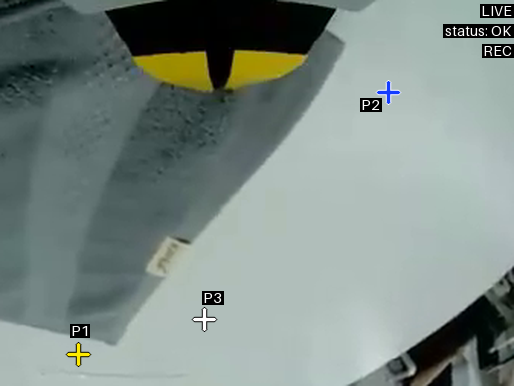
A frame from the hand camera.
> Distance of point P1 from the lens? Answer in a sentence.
The distance between the lens and point P1 is 32.8 centimetres.
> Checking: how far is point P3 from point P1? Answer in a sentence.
The real-world distance between point P3 and point P1 is approximately 19.6 centimetres.
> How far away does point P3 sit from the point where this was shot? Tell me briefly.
The depth at point P3 is 29.5 centimetres.
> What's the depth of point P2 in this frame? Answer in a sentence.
Relative to the camera, point P2 sits at a depth of 15.0 centimetres.
